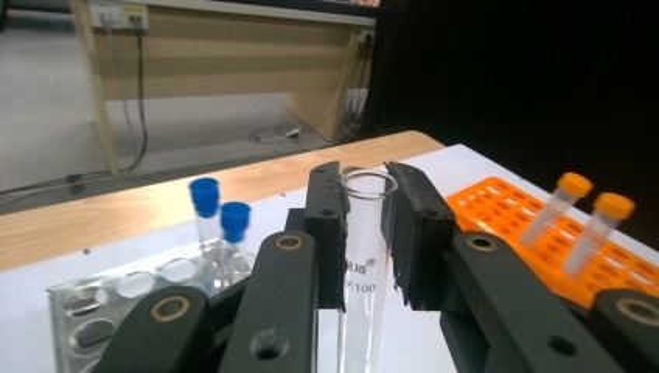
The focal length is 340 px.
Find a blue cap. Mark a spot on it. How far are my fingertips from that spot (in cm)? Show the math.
Where the fingertips would meet: pixel (359, 192), depth ≈ 11.2 cm
Blue cap: pixel (237, 210), depth ≈ 18.2 cm
Ahead = object depth - fingertip depth = 18.2 - 11.2 = 7.0 cm
Right of the fingertips ≈ -6.0 cm
Down from the fingertips ≈ 1.1 cm
Distance = √(ahead² + right² + down²) = √(7.0² + (-6.0)² + 1.1²) = 9.3 cm
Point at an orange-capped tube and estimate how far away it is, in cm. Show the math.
Pixel: (614, 207)
Edge pixels: (563, 265), (622, 197)
Size in pixels = √((622 - 563)² + (265 - 197)²) = 90 px
Real size ≈ 7.6 cm
Distance from the camera = focal length × real size / size in pixels = 340 × 7.6 / 90 = 28.7 cm
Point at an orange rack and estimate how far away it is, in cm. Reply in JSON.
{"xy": [495, 209], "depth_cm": 38.0}
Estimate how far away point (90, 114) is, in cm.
183.0
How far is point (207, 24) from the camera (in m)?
1.319
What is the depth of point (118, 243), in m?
0.300
